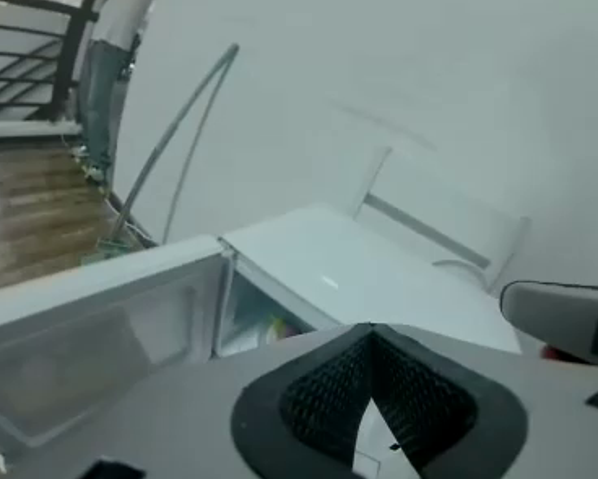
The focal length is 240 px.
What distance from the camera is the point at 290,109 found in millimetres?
567

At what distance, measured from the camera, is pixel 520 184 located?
343mm

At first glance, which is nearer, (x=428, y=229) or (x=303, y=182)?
(x=428, y=229)

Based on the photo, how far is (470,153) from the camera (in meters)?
0.382

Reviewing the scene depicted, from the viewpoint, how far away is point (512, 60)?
28.1 cm

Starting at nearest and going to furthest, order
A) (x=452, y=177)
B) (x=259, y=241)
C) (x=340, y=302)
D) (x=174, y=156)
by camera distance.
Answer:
(x=340, y=302) → (x=259, y=241) → (x=452, y=177) → (x=174, y=156)

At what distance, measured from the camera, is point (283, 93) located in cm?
56.5

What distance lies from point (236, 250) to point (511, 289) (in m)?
0.267

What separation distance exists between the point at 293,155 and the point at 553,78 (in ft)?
2.016

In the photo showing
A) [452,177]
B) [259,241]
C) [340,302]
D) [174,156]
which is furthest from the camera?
[174,156]

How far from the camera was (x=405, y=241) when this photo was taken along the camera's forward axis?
0.478 m

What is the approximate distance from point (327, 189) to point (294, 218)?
195 millimetres

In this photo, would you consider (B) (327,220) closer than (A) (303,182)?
Yes

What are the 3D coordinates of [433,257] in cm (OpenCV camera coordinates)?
(27.1, 4.3, 45.3)

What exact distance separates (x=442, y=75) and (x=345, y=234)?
15.06 inches

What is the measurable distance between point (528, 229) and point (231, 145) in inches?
30.82

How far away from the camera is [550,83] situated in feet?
0.828

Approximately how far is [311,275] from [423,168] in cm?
32.6

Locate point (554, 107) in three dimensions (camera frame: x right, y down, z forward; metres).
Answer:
(0.480, -0.249, 0.262)

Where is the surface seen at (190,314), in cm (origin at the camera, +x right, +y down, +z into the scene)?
(-13.9, 9.5, 31.5)

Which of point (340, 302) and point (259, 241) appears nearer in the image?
point (340, 302)

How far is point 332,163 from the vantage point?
0.545 m

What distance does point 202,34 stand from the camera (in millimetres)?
667
